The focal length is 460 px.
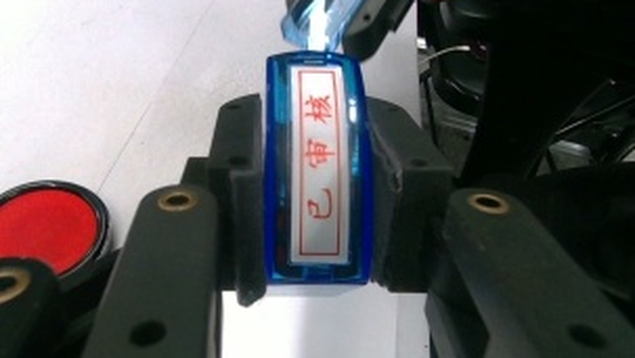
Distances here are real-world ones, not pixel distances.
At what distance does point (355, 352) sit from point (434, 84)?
0.708m

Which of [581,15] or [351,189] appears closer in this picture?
[351,189]

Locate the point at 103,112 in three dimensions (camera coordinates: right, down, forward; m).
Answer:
(-0.146, -0.046, 0.297)

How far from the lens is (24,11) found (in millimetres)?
349

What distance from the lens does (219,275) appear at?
6.5cm

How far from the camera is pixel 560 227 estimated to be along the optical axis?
33.2 cm

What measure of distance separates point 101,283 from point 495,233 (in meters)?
0.063

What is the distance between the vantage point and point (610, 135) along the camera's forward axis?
2.854 feet

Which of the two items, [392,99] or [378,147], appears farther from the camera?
[392,99]

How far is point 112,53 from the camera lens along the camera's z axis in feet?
1.111

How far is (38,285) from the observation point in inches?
2.28

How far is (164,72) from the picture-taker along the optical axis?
0.338 m

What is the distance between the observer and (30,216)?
223mm

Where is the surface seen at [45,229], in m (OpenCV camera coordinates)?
(-0.140, 0.026, 0.221)

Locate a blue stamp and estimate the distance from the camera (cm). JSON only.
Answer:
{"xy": [315, 172], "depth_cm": 8.0}

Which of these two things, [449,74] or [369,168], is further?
[449,74]

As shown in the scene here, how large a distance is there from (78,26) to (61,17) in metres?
0.018

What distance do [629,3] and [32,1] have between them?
0.447m
